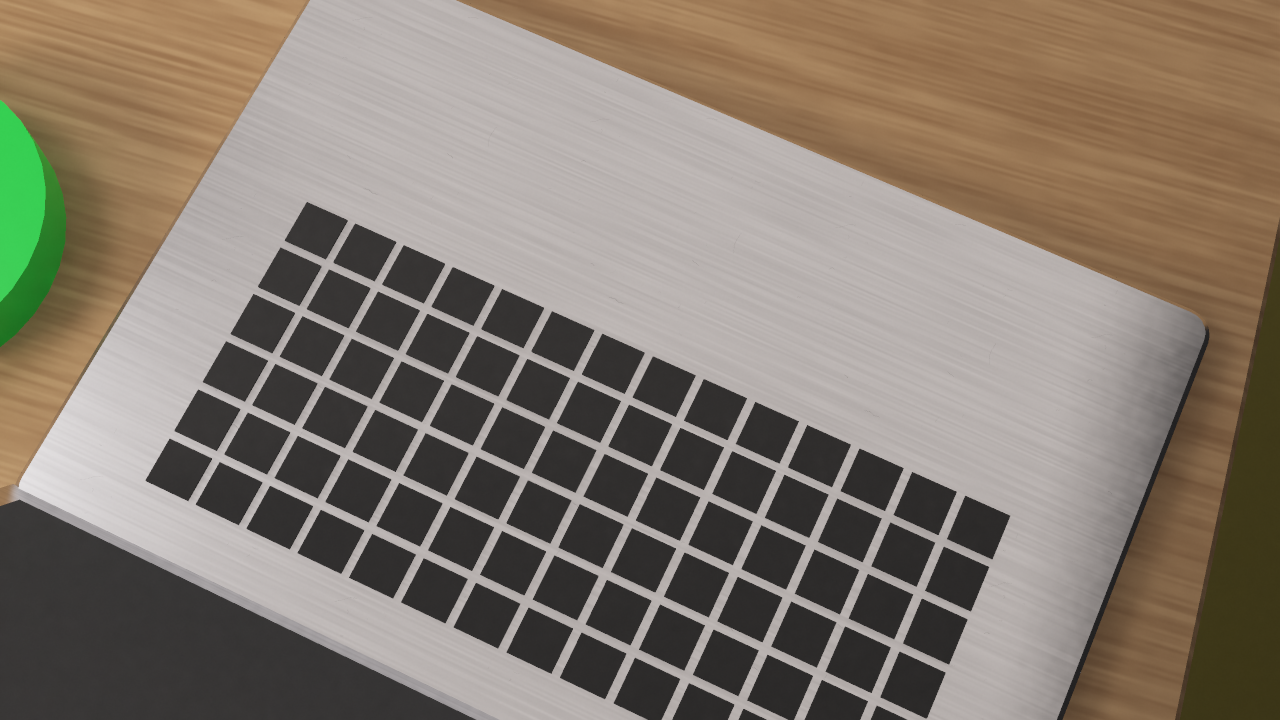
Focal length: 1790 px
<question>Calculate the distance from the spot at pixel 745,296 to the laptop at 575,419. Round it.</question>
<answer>Around 7 centimetres</answer>
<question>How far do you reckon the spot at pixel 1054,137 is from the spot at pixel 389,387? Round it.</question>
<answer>Around 26 centimetres</answer>
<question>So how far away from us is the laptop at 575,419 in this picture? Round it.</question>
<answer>Around 60 centimetres</answer>
